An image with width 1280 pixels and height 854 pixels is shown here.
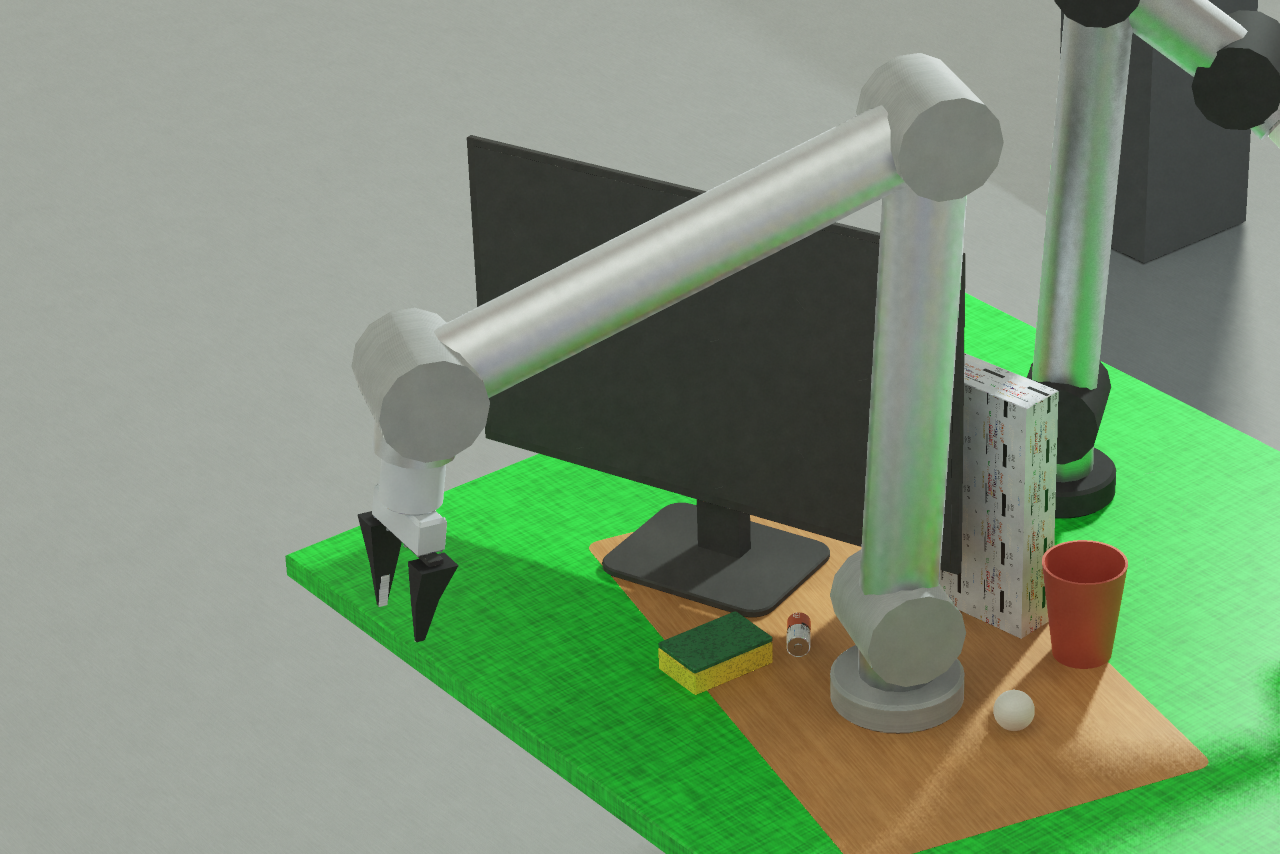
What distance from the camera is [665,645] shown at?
3758 mm

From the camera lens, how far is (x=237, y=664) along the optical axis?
5.020m

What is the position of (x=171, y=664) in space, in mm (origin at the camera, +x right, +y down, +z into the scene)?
(-670, 340, 5026)

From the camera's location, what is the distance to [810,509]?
151.65 inches

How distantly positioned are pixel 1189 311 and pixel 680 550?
211.7 cm

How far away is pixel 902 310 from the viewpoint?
3.457 metres

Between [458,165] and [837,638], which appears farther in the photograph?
[458,165]

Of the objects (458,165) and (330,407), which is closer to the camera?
(330,407)

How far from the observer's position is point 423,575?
11.122ft

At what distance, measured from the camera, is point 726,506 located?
12.855 ft

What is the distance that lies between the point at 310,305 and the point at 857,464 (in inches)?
93.18

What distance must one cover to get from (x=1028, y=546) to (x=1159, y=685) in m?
0.202

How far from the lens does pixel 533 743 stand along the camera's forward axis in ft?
12.084

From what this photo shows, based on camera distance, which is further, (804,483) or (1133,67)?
(1133,67)

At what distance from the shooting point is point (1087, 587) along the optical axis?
3.687m

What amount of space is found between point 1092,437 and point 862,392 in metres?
0.364

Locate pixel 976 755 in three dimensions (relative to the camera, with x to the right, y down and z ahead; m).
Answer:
(0.347, 0.338, 3.618)
